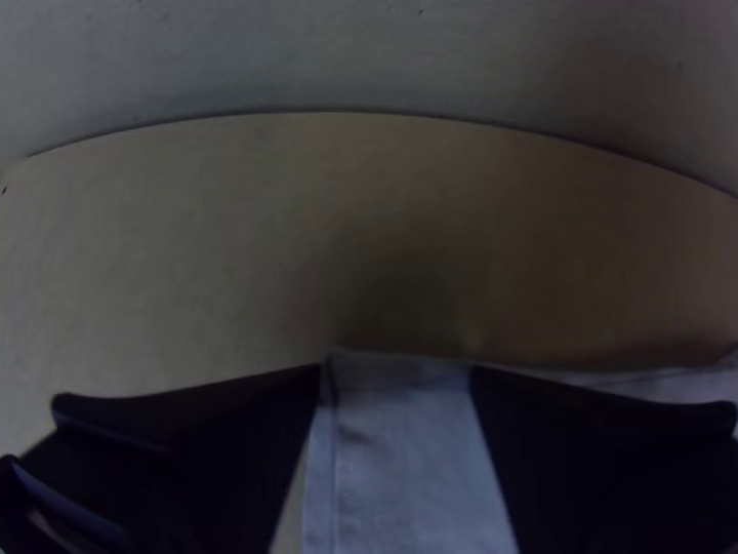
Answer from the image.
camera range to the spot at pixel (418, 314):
13 centimeters
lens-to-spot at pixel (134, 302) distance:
13 centimeters
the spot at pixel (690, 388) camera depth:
11 centimeters
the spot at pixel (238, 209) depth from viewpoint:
14 centimeters
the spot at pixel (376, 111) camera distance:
19 centimeters
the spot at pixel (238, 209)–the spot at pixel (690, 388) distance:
23 centimeters
